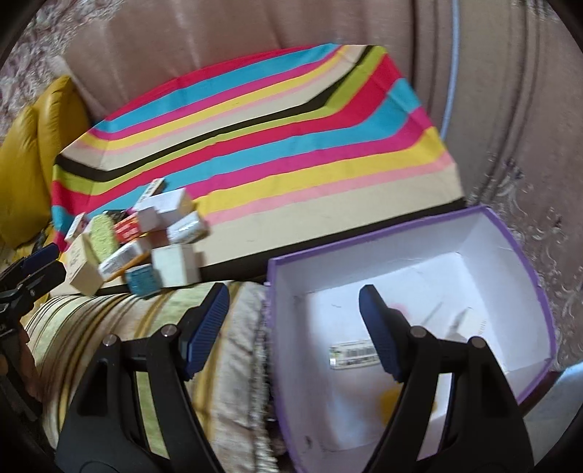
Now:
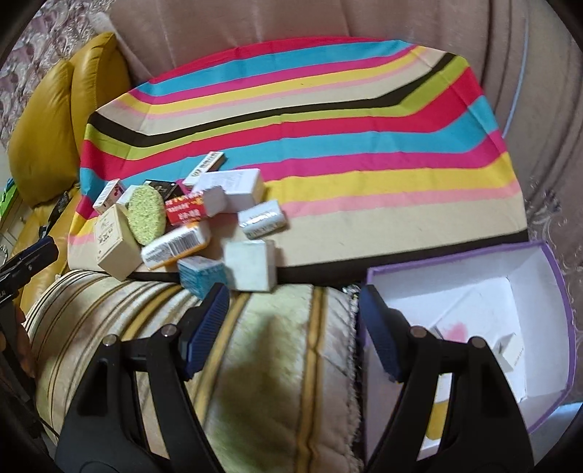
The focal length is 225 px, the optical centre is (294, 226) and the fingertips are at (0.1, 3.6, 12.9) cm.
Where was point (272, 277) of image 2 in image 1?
[192, 274]
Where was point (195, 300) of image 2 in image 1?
[136, 300]
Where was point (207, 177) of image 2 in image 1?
[148, 200]
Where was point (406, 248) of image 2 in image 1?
[310, 237]
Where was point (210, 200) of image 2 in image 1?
[145, 219]
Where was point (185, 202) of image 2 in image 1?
[126, 223]
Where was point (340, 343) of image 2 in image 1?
[248, 327]
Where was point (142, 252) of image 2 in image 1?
[99, 267]
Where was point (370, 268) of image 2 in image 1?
[271, 259]
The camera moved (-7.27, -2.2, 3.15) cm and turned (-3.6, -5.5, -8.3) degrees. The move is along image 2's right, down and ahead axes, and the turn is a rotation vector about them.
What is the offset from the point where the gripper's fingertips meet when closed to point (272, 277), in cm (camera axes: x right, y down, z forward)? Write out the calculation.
In image 1: (192, 274)
Lens distortion: too large to triangulate
Depth ≈ 19.0 cm
Right of the camera ≈ -2.0 cm
Down from the camera ≈ 4.4 cm
From the fingertips = (right, down, depth) - fingertips = (-2.0, 4.4, 19.0) - (0.1, 3.6, 12.9) = (-2.1, 0.8, 6.1) cm
Between the fingers? no
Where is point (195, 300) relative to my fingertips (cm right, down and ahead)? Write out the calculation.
In image 1: (136, 300)
Lens distortion: too large to triangulate
Depth ≈ 17.5 cm
Right of the camera ≈ -8.7 cm
Down from the camera ≈ 6.5 cm
From the fingertips = (right, down, depth) - fingertips = (-8.7, 6.5, 17.5) - (0.1, 3.6, 12.9) = (-8.8, 2.9, 4.6) cm
Between the fingers? no
